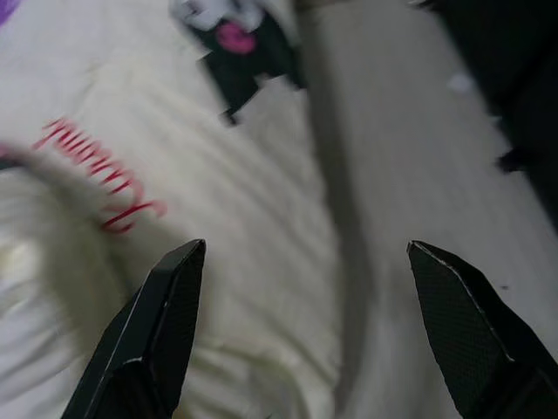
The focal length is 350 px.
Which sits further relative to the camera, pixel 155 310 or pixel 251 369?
pixel 251 369

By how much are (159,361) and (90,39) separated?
0.376 m

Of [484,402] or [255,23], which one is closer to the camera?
[484,402]

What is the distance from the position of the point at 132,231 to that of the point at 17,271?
0.114 meters

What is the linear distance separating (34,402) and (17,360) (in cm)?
2.1

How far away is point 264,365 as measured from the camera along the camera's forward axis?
0.278m

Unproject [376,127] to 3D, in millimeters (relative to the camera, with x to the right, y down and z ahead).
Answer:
(245, -195, 889)

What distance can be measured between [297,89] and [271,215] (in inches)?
6.62

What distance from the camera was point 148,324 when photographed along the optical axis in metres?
0.073

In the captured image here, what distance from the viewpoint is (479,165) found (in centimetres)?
82.5

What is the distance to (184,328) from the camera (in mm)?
88

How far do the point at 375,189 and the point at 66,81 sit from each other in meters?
0.662

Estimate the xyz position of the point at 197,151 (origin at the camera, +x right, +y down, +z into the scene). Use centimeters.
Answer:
(-7.2, -4.7, 31.0)

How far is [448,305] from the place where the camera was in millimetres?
89

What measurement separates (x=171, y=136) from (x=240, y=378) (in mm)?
204

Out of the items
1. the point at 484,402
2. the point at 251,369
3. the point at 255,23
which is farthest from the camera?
the point at 255,23

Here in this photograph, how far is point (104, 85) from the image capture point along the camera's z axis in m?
0.322

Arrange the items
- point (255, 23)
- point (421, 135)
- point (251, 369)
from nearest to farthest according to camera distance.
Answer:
point (251, 369), point (255, 23), point (421, 135)

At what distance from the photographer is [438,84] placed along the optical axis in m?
0.916

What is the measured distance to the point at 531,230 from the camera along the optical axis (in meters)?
0.759

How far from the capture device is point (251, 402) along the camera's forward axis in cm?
25.9

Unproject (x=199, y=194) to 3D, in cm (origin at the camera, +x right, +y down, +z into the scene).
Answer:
(-6.6, -0.9, 29.2)
